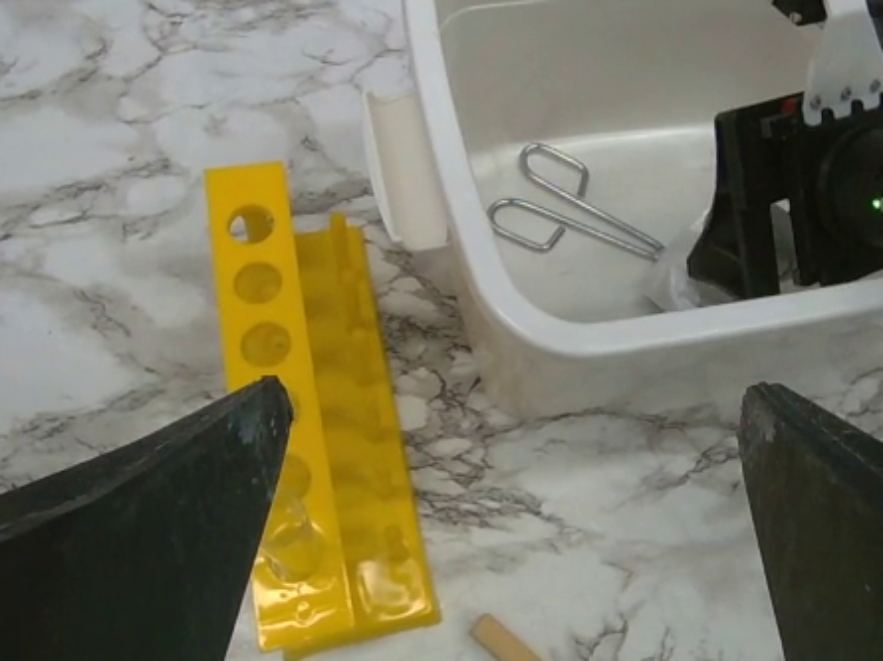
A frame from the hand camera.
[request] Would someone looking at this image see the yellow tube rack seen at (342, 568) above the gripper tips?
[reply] No.
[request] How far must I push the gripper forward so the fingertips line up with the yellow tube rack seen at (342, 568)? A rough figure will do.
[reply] The yellow tube rack seen at (342, 568) is 4 cm ahead.
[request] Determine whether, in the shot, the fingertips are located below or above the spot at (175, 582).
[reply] The fingertips appear above the spot at (175, 582) in the shot.
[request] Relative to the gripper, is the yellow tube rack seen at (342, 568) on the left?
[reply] yes
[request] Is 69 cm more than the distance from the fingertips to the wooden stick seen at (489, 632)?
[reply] yes
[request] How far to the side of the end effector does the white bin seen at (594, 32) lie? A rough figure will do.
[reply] Best guess: 3 cm to the right.
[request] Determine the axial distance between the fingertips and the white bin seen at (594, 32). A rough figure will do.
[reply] Around 33 cm to go.
